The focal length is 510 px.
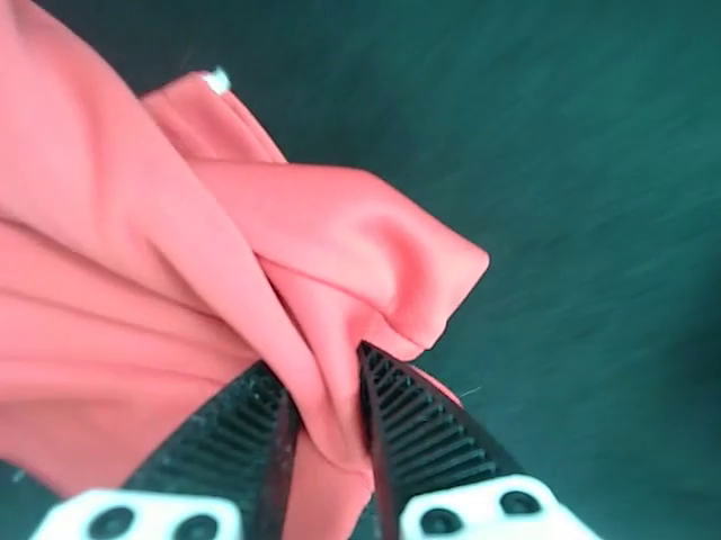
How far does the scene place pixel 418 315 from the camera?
137 millimetres

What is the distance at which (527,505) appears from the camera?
0.08 m

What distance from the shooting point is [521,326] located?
175mm

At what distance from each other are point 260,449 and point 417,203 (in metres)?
0.10

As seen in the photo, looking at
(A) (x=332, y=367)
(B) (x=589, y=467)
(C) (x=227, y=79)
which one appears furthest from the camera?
(B) (x=589, y=467)

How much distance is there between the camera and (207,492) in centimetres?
8.1

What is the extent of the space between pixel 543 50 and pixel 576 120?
0.077 ft

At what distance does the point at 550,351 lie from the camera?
0.583 feet

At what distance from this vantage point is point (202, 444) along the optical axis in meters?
0.09

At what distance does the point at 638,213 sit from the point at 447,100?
0.236 ft

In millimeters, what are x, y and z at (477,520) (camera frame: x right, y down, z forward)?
(18, 38, 75)

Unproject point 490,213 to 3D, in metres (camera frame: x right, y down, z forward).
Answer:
(0.044, -0.016, 0.165)

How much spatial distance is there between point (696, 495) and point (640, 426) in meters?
0.04

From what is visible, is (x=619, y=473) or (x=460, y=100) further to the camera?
(x=619, y=473)

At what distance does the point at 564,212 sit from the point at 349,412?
0.10 meters

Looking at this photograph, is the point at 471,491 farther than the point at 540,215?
No

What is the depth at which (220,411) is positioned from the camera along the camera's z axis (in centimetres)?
9.9

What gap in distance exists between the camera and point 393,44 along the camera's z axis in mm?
151

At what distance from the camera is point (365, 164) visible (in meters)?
0.16

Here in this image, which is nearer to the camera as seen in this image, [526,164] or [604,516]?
[526,164]

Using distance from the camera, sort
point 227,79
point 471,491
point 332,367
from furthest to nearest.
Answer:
point 227,79 > point 332,367 > point 471,491

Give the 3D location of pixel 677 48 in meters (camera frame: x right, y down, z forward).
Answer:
(0.096, -0.064, 0.153)

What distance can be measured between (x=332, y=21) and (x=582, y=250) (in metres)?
0.11
